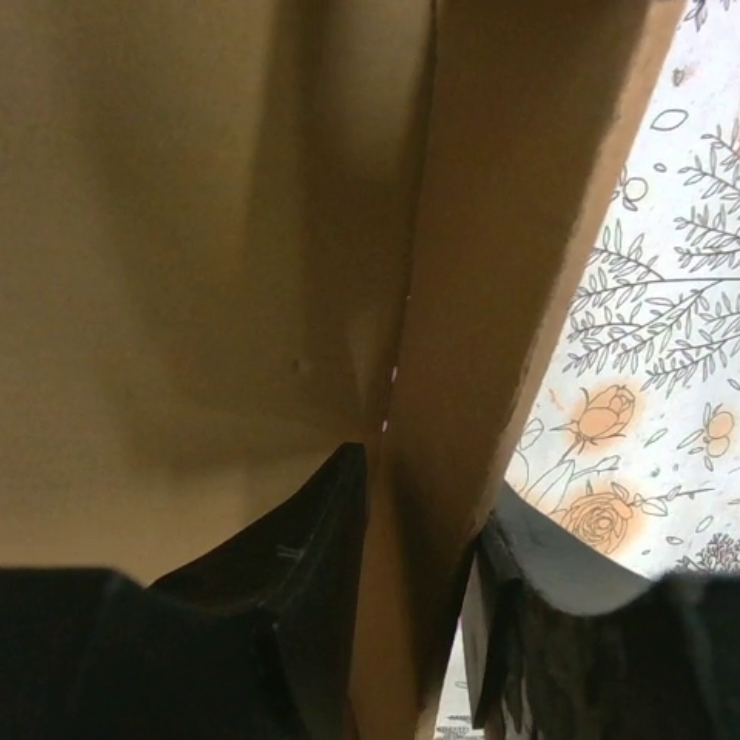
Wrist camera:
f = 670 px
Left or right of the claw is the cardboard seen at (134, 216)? left
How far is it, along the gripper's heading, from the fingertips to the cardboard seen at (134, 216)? ~25 mm
